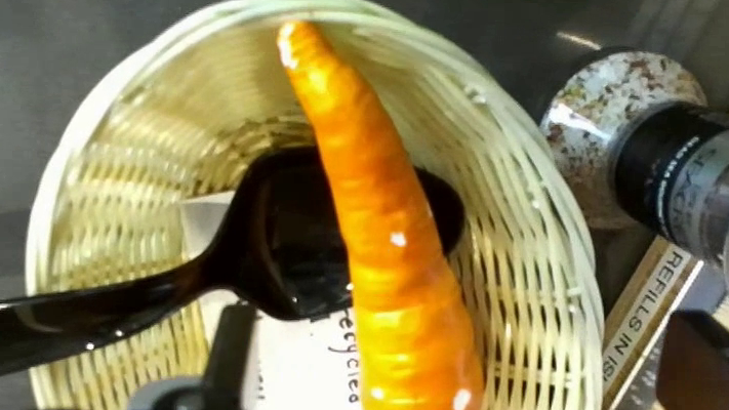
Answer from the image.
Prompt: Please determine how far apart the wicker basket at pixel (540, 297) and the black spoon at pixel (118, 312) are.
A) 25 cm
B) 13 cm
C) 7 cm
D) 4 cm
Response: B) 13 cm

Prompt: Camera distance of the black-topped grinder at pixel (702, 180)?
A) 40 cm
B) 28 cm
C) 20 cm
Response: C) 20 cm

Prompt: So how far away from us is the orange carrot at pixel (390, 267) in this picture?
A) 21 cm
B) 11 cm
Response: A) 21 cm

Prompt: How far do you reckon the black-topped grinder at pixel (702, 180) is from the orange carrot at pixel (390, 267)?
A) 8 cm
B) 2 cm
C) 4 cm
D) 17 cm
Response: A) 8 cm

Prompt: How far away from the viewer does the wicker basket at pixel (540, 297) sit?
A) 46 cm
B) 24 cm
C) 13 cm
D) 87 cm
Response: B) 24 cm

